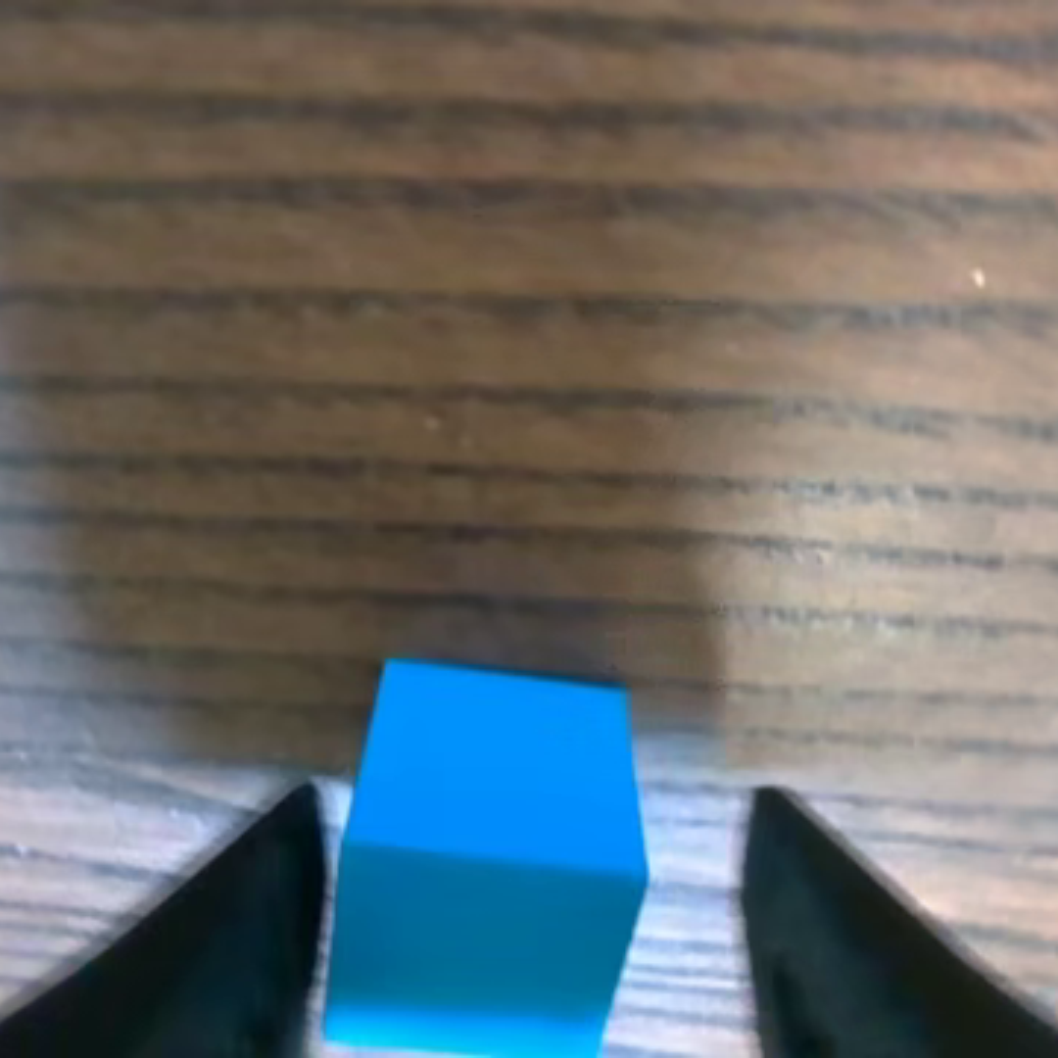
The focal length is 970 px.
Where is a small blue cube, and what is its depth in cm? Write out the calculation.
Location: (495, 862)
Edge pixels: (341, 848), (645, 886)
Size in pixels = sqrt((645 - 341)^2 + (886 - 848)^2) = 306 px
Real size ≈ 2.6 cm
Distance from the camera = focal length * real size / size in pixels = 970 * 2.6 / 306 = 8.2 cm
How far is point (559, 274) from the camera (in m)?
0.092
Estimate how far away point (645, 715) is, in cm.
11.0
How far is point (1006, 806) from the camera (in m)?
0.118
